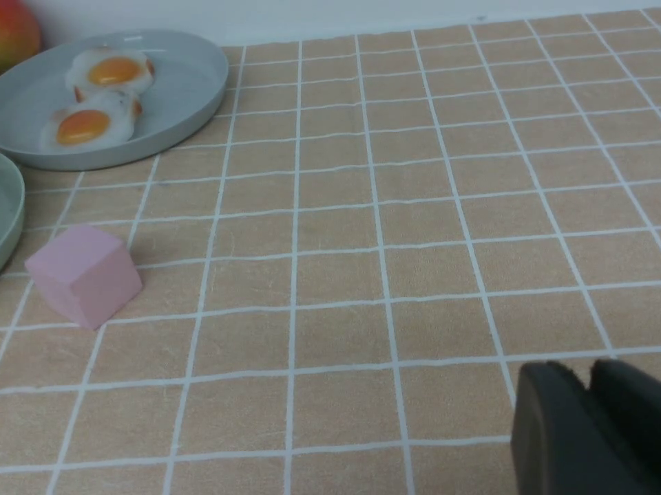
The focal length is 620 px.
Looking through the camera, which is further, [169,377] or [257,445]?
[169,377]

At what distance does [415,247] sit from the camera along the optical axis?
338 millimetres

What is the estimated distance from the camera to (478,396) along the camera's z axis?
0.266m

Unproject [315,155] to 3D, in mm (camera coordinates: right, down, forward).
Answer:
(-10, -61, 414)

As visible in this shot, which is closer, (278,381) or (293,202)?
(278,381)

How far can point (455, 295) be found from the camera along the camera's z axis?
1.018ft

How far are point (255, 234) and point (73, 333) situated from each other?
0.360 feet

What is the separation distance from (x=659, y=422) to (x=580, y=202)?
28.5 cm

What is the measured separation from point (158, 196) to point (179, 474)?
19.3 centimetres

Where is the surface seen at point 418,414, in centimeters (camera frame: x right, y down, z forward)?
(3.7, 7.1, 26.3)

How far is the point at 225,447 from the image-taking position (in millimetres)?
259

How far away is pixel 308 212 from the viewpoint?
1.213ft

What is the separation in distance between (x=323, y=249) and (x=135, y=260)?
0.106m

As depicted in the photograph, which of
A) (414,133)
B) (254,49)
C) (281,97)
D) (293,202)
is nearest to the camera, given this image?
(293,202)

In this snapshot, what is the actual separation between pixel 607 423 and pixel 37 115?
47.7 centimetres

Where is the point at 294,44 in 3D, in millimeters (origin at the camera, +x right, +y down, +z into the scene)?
(-31, -176, 544)

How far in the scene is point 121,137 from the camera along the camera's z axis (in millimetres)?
427

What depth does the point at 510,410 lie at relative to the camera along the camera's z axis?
260mm

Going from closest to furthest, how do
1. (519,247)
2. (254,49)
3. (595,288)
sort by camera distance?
(595,288), (519,247), (254,49)

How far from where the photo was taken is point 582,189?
1.189ft

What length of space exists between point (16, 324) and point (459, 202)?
0.250 meters

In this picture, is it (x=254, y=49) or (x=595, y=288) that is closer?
(x=595, y=288)

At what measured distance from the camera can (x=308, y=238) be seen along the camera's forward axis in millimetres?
351
